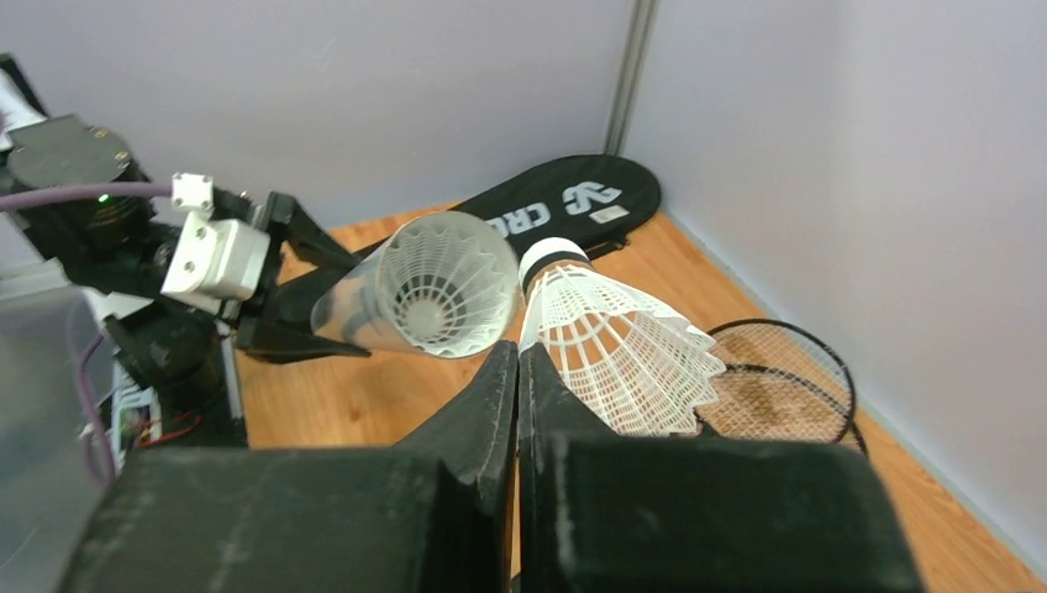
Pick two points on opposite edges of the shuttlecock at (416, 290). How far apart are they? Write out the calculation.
True span ≈ 6.0 cm
Endpoints: (410, 351), (425, 215)
Apparent span = √((425 − 410)² + (351 − 215)²) = 137 px
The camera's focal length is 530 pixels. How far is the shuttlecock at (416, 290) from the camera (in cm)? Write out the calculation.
Distance from the camera = focal length × true span / apparent span = 530 × 6.0 / 137 = 23.2 cm
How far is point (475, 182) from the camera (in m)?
0.973
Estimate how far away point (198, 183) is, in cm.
29.4
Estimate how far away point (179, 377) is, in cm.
53.2
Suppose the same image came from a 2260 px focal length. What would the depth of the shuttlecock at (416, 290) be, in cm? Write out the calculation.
Distance from the camera = focal length × true span / apparent span = 2260 × 6.0 / 137 = 99.0 cm
